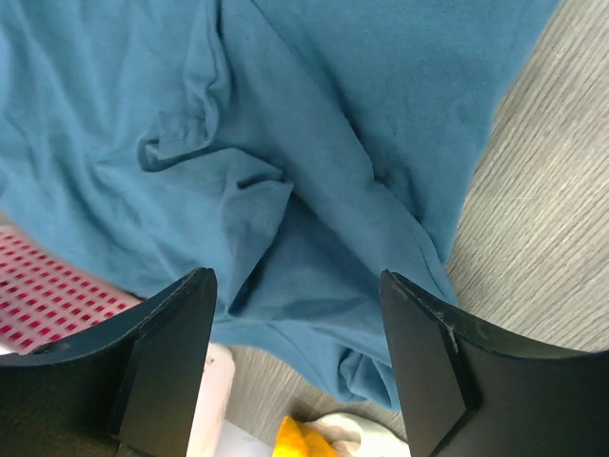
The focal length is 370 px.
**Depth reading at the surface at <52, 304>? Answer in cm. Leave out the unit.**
30.5

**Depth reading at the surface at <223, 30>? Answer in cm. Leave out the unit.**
15.7

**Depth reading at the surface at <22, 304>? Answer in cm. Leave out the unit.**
29.6

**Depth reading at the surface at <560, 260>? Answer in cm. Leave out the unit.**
16.4

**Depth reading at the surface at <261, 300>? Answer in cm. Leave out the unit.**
17.8

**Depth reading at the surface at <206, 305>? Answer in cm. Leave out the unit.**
13.3

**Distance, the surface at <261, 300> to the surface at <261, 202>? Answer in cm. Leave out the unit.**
4.7

